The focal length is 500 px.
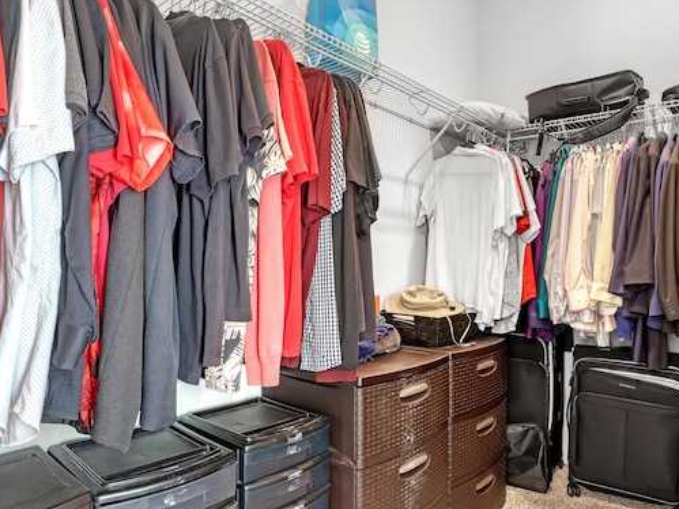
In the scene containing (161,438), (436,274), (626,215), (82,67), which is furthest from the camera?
(436,274)

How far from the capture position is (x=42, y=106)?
2.79 feet

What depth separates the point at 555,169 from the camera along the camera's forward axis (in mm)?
2368

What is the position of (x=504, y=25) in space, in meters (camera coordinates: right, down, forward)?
(1.01, -1.41, 3.05)

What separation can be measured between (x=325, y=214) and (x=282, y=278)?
23 centimetres

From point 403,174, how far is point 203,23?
57.3 inches

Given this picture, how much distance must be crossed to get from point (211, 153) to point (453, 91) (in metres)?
2.14

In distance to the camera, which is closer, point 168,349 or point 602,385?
point 168,349

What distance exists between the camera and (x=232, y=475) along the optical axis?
1.31 m

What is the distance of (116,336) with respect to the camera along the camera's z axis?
95 centimetres

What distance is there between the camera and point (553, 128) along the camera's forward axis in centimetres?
264

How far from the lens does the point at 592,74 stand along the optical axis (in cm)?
272

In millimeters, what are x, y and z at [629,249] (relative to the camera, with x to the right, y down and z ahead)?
(1198, -20, 2035)

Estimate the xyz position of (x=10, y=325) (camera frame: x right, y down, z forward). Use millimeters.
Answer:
(-545, 118, 854)

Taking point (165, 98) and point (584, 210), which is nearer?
point (165, 98)

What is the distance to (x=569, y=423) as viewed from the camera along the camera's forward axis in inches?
93.9

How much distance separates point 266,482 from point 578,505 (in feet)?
5.31

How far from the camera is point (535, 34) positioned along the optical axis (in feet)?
9.59

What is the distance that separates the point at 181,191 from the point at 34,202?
1.03 ft

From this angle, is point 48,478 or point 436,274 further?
point 436,274

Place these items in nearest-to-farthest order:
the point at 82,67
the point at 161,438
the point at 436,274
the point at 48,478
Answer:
the point at 82,67, the point at 48,478, the point at 161,438, the point at 436,274

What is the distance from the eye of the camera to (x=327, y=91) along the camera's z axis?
149 centimetres

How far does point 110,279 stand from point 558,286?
1926 millimetres
